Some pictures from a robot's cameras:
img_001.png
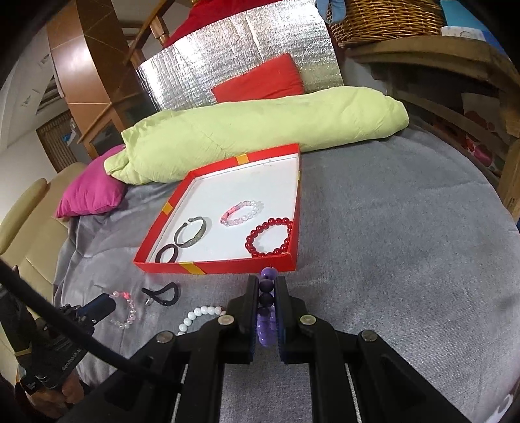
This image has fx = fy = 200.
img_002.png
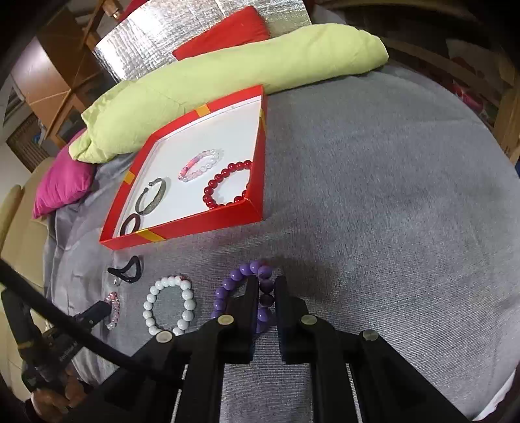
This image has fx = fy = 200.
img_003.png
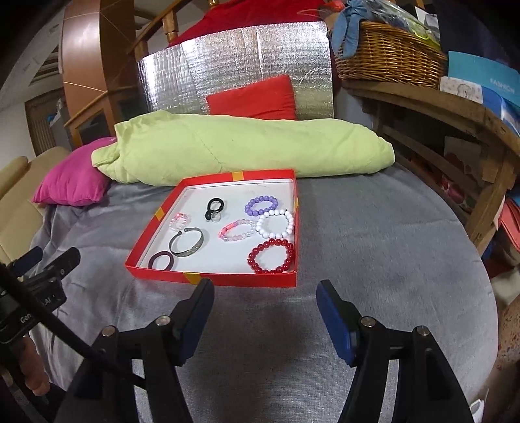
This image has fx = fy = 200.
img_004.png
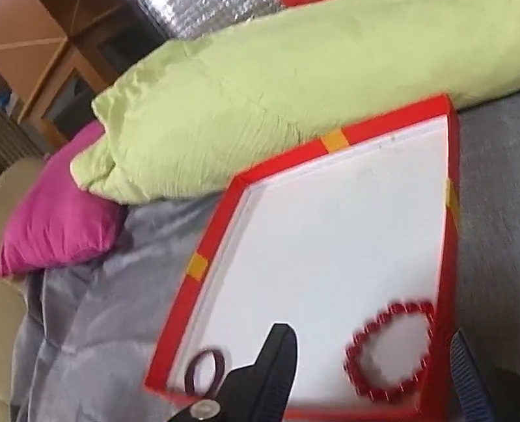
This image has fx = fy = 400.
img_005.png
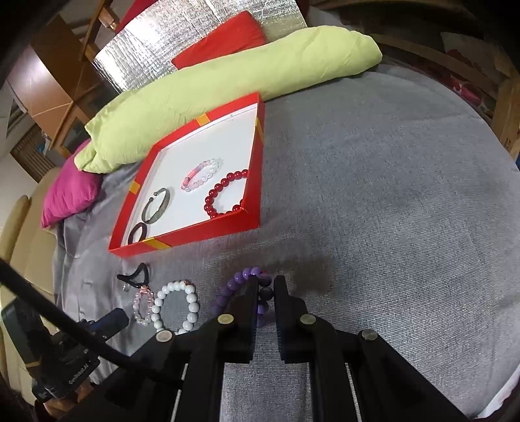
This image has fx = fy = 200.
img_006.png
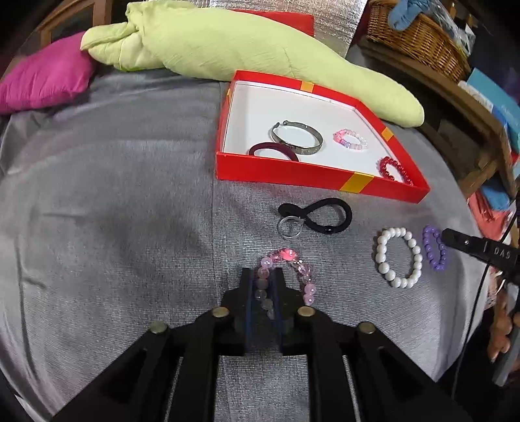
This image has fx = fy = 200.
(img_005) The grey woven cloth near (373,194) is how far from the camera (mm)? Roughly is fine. 153
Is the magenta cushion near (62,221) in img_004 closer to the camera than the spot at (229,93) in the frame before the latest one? no
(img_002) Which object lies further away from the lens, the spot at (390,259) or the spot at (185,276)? spot at (185,276)
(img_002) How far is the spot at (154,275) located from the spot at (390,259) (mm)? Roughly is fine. 218
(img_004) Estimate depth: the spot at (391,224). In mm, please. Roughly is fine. 283
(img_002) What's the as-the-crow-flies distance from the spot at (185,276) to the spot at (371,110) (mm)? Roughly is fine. 298
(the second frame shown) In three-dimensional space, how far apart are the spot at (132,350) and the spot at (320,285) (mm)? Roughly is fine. 206
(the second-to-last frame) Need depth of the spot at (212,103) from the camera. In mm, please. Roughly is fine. 315
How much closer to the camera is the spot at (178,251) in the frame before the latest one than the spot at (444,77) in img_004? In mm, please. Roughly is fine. 87
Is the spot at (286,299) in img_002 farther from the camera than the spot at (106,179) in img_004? no
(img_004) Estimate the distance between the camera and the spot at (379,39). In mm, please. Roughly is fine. 322
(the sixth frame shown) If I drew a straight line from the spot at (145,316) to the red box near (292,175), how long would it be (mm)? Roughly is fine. 159
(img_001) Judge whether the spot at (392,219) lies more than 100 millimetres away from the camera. yes
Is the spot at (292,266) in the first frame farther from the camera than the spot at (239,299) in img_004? no
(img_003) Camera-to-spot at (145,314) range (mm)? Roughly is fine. 223
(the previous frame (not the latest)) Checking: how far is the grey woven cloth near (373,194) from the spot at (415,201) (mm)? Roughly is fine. 40
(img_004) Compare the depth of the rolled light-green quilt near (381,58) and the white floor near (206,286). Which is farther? white floor
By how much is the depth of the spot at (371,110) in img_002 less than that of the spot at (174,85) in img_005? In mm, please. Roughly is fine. 94
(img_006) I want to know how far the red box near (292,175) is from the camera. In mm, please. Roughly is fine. 171
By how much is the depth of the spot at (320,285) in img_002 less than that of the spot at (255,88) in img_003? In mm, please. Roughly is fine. 635
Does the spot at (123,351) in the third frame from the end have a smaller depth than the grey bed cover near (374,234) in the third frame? no
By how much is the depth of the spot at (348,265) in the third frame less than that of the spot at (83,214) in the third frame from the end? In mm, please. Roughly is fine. 456
